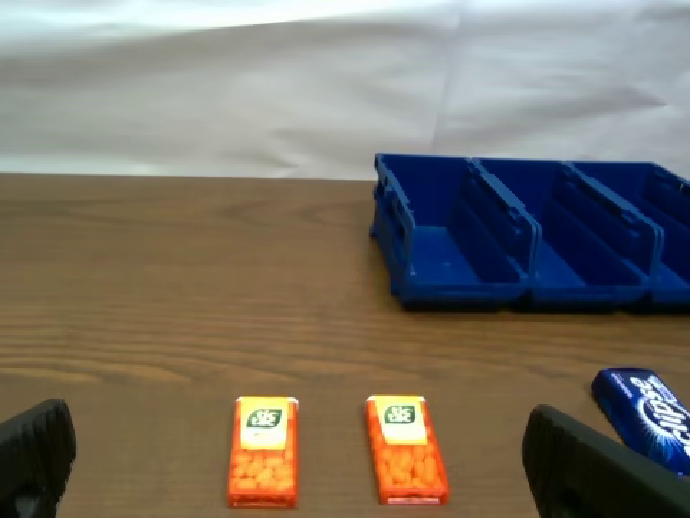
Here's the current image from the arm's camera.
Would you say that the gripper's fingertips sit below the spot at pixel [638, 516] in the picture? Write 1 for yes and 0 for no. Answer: 0
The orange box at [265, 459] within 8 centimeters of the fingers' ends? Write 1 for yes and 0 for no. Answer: 0
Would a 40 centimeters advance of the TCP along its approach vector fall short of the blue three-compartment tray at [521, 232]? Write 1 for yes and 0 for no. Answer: 0
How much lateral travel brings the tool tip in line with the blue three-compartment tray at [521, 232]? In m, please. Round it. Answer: right by 0.16 meters
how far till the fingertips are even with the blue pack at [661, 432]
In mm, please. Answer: 136 millimeters
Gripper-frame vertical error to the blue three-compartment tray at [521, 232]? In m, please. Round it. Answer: down by 0.07 meters
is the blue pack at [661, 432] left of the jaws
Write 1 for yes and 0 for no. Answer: 0
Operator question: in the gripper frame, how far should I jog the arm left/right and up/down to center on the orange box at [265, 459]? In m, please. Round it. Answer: left by 0.02 meters and down by 0.14 meters
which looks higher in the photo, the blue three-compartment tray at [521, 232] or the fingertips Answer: the blue three-compartment tray at [521, 232]
